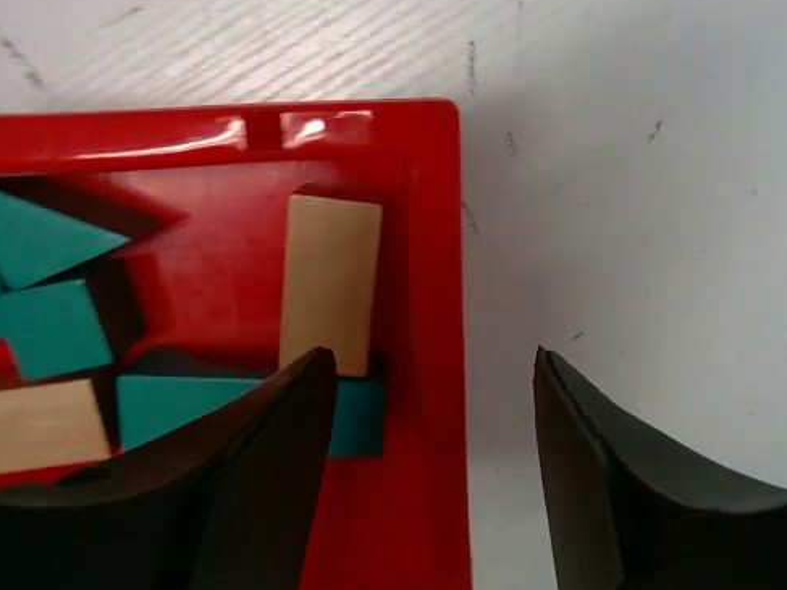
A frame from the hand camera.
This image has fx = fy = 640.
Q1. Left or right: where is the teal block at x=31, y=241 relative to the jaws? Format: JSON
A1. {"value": "left"}

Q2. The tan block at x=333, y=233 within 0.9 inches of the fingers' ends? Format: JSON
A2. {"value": false}

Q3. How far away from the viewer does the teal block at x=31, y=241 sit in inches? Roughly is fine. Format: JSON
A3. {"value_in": 6}

